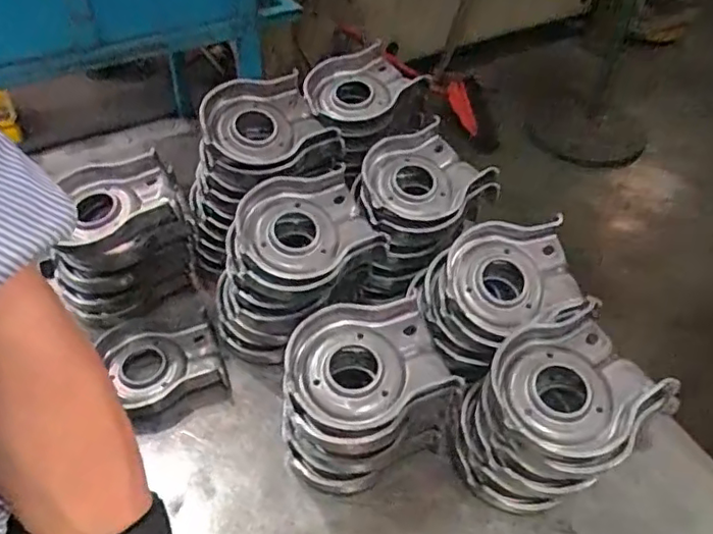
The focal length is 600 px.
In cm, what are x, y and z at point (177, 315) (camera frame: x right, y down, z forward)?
(-18.8, 5.1, 61.8)

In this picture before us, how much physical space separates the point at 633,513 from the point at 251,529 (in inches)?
12.47

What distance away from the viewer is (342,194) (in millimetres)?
568

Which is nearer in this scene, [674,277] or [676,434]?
[676,434]

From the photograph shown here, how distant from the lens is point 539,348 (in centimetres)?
48.4

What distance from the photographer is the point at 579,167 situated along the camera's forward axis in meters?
2.353

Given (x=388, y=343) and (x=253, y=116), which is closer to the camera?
(x=388, y=343)

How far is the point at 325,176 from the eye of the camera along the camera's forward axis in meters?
0.564

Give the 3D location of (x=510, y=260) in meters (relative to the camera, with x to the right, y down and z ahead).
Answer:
(0.140, -0.006, 0.550)

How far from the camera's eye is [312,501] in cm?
49.5

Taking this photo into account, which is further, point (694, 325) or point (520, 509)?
point (694, 325)

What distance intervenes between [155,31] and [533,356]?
39.31 inches

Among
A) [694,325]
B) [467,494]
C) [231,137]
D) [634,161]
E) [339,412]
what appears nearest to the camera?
[339,412]

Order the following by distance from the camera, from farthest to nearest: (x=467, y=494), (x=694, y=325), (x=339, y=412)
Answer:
(x=694, y=325)
(x=467, y=494)
(x=339, y=412)

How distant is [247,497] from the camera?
49.5 centimetres

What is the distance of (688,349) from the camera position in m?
1.552

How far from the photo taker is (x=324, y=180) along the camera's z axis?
0.563 m

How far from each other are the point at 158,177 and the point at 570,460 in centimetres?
44.5

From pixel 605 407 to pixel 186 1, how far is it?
1.033 m

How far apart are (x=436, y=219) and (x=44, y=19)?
861 millimetres

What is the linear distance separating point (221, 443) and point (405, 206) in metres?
0.286

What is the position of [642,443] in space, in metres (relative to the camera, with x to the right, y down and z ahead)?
(0.257, 0.159, 0.548)

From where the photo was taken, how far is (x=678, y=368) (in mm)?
1557
